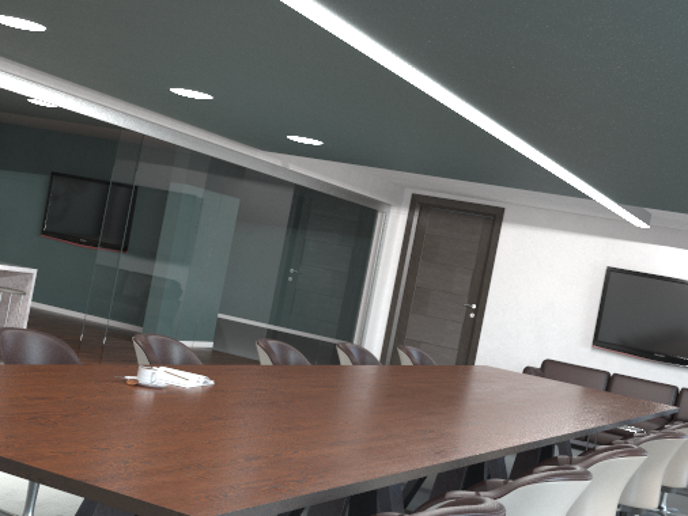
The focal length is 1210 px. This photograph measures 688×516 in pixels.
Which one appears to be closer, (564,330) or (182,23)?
(182,23)

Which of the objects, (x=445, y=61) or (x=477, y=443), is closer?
(x=477, y=443)

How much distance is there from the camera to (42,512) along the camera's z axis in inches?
191

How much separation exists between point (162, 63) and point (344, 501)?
95.4 inches

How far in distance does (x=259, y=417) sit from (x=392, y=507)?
118 cm

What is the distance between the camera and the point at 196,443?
9.95 ft

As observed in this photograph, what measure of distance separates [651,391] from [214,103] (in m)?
5.79

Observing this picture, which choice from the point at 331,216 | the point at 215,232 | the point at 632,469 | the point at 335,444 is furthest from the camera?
the point at 331,216

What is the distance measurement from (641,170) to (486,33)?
9.81 feet

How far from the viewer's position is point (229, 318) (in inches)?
398

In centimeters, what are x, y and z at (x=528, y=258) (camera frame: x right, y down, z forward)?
(189, 1, 1255)

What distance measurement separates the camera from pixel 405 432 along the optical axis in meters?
4.09

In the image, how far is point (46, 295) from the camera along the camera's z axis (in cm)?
1482

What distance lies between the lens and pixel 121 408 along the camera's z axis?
133 inches

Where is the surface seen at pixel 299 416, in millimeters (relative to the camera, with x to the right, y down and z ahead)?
(-146, 522, 3963)

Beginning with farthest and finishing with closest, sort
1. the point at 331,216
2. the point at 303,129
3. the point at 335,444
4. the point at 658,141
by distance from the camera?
the point at 331,216
the point at 303,129
the point at 658,141
the point at 335,444

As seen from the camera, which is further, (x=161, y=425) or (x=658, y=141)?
(x=658, y=141)

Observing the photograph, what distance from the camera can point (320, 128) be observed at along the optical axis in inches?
293

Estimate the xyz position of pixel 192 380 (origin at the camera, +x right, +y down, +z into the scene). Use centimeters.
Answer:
(-53, 43, 416)

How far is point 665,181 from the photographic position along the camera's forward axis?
6.91m

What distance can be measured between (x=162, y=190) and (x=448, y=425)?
4751mm

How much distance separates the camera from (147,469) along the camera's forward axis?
2580 millimetres

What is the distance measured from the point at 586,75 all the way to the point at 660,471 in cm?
215
